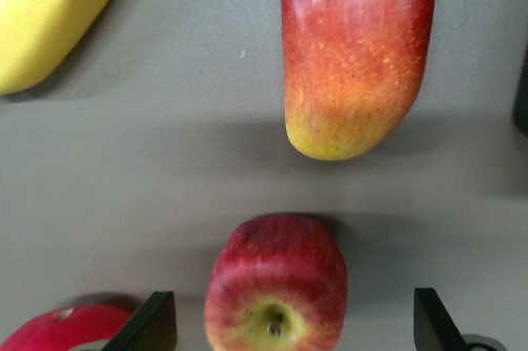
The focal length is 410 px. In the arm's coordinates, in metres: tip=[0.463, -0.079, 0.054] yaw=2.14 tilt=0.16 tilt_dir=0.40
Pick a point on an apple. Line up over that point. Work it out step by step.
Apple: pixel (276, 297)
Spot straight below the gripper: (298, 290)
Offset right in the image ≈ -0.009 m
Offset up in the image ≈ -0.004 m
Image right, in the arm's axes = (cos(yaw), sin(yaw)) = (cos(2.14), sin(2.14)) = (-0.539, 0.842)
Image up, in the arm's axes = (-sin(yaw), cos(yaw)) = (-0.842, -0.539)
Move = offset right × image right + offset up × image up = -0.009 × (-0.539, 0.842) + (-0.004) × (-0.842, -0.539) = (0.008, -0.005) m
Goal = tip + move = (0.463, -0.079) + (0.008, -0.005) = (0.471, -0.084) m
Length of the move = √(0.008² + (-0.005)²) = 0.009 m
Lined up before moving (within 0.02 m)? 0.009 < 0.02, so yes
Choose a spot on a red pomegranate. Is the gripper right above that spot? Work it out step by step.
Red pomegranate: pixel (48, 334)
Spot straight below the gripper: (298, 290)
Offset right in the image ≈ -0.126 m
Offset up in the image ≈ -0.035 m
Image right, in the arm's axes = (cos(yaw), sin(yaw)) = (cos(2.14), sin(2.14)) = (-0.539, 0.842)
Image up, in the arm's axes = (-sin(yaw), cos(yaw)) = (-0.842, -0.539)
Move = offset right × image right + offset up × image up = -0.126 × (-0.539, 0.842) + (-0.035) × (-0.842, -0.539) = (0.097, -0.087) m
Goal = tip + move = (0.463, -0.079) + (0.097, -0.087) = (0.560, -0.166) m
Length of the move = √(0.097² + (-0.087)²) = 0.130 m
Lined up (within 0.02 m)? 0.130 ≥ 0.02, so no
